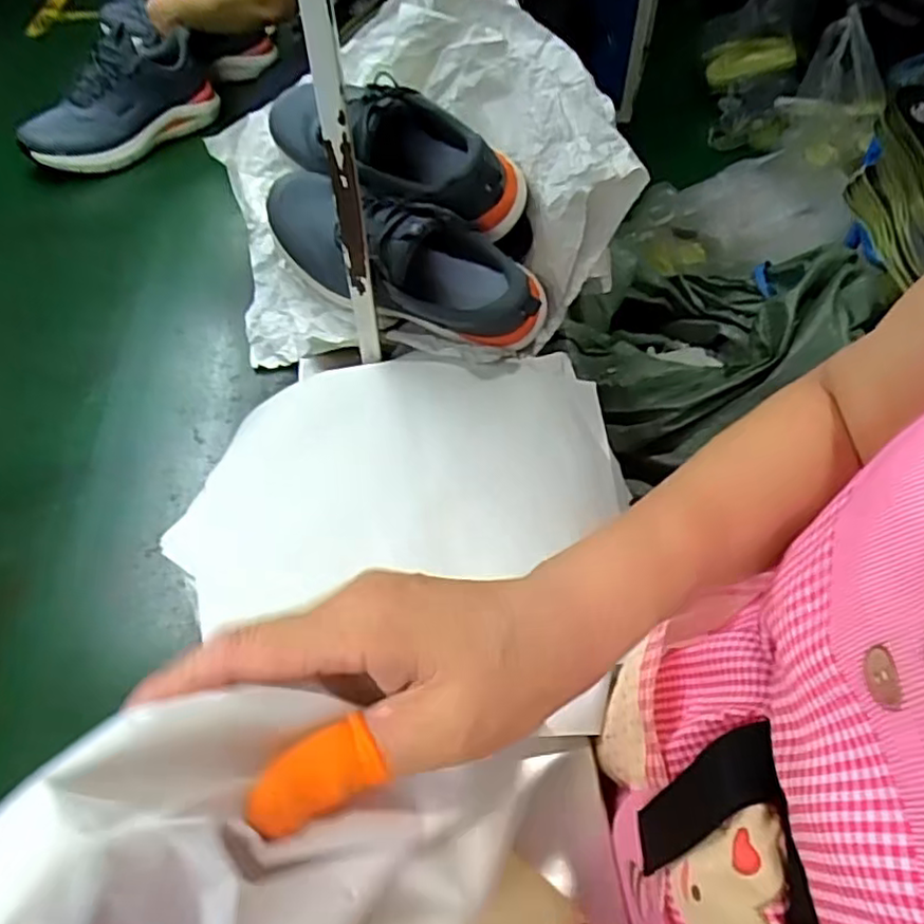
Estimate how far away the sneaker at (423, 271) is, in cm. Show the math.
Edge pixels: (267, 218), (546, 305)
True span across the view ≈ 31.6 cm
Apparent span = √((546 - 267)² + (305 - 218)²) = 292 px
Focal length ≈ 690 px
Distance from the camera = focal length × true span / apparent span = 690 × 31.6 / 292 = 74.7 cm
